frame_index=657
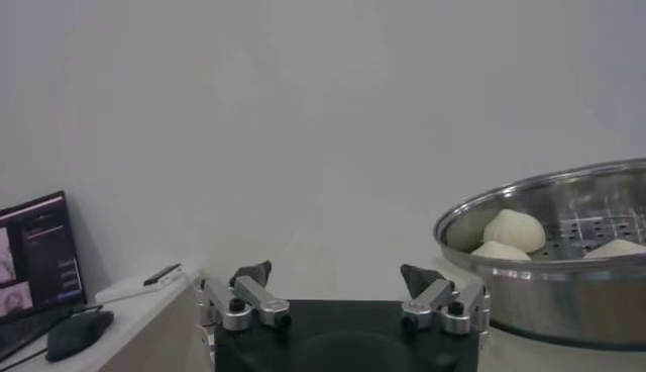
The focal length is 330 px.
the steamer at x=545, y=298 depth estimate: 0.268 m.
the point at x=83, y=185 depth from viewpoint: 0.736 m.
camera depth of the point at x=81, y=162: 0.731 m.
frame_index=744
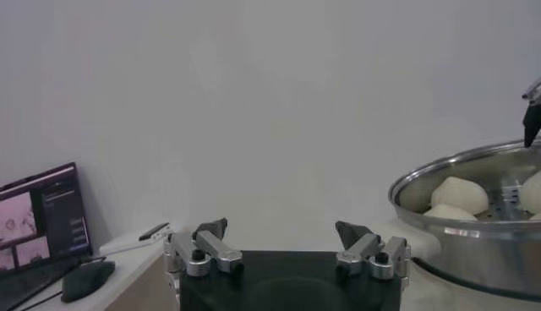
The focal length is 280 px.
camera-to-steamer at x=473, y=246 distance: 0.263 m.
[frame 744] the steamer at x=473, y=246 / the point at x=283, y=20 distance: 0.579 m.
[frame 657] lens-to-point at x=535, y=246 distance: 0.426 m.
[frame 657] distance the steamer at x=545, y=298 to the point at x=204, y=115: 0.654 m.
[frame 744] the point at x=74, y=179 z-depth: 0.746 m.
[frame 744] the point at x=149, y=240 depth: 0.647 m.
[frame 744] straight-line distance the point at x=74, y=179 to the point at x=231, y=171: 0.433 m.
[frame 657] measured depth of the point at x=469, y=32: 0.624 m.
